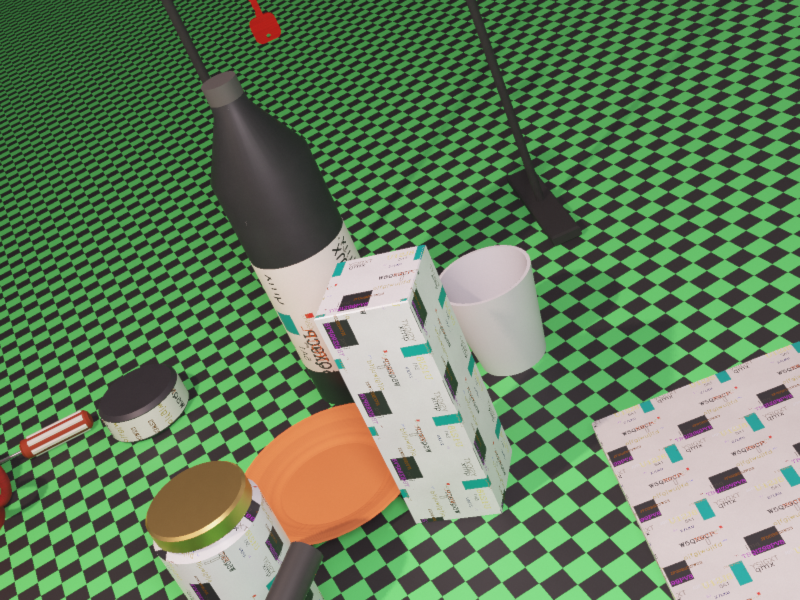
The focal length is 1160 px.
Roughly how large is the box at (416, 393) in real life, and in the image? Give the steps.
Actual size ≈ 21.3 cm
Endpoints: (360, 259), (468, 516)
Size in pixels = √((468 − 360)² + (516 − 259)²) = 279 px
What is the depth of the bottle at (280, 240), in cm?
97.6
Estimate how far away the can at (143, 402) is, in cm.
110.7
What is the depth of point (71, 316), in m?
1.406
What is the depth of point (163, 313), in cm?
132.5
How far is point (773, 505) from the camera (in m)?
0.761
